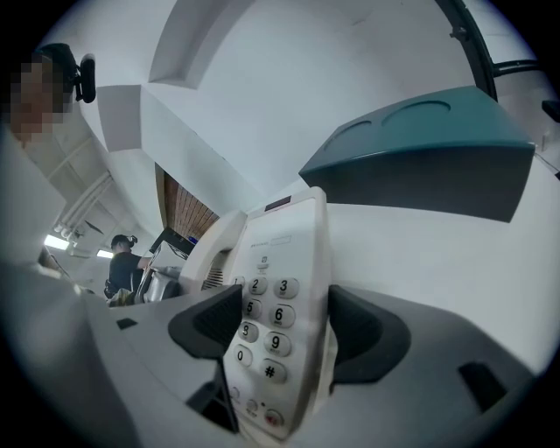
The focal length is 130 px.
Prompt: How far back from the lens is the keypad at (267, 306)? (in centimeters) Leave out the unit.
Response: 8.1

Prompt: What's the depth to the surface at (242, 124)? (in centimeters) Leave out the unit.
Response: 30.8

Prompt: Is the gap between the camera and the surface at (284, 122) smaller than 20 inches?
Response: yep

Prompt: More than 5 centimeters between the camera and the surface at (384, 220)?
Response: yep

